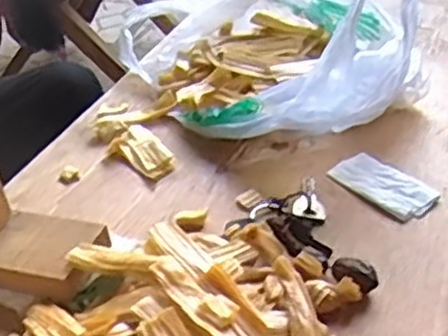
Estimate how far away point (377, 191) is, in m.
0.561
